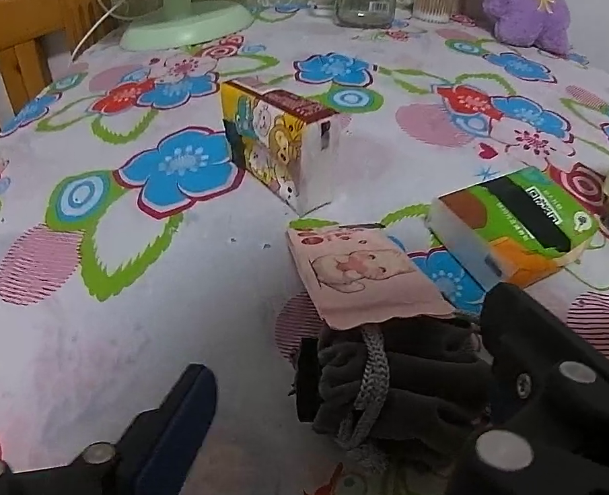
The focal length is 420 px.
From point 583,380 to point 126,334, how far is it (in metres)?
0.16

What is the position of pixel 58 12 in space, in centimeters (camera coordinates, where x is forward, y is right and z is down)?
(47.6, -38.6, -35.5)

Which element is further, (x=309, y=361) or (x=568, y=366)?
(x=309, y=361)

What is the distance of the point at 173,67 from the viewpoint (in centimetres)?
36.6

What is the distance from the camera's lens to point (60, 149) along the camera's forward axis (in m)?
0.27

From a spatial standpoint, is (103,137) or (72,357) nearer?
(72,357)

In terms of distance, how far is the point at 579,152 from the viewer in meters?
0.26

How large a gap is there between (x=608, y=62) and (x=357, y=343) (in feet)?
2.73

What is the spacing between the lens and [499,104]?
304 mm

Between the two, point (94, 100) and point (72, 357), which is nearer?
point (72, 357)

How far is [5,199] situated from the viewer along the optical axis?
0.23 meters

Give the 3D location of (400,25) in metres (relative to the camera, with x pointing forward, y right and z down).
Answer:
(0.465, 0.116, -0.284)

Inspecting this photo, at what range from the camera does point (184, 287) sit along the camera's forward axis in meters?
0.17

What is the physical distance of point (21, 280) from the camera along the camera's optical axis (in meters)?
0.18

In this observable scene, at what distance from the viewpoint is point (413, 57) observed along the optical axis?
375 millimetres

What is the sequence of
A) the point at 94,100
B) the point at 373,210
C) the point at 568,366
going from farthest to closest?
the point at 94,100 → the point at 373,210 → the point at 568,366

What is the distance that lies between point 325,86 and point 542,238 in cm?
21.7

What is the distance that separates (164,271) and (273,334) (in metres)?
0.06

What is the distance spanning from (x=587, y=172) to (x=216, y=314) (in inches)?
10.08

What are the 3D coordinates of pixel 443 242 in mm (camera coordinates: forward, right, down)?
(187, 65, -3)

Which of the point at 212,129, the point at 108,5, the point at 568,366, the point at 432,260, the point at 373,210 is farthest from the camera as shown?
the point at 108,5

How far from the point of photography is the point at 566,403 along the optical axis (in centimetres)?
5.2

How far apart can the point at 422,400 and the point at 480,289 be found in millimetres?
83
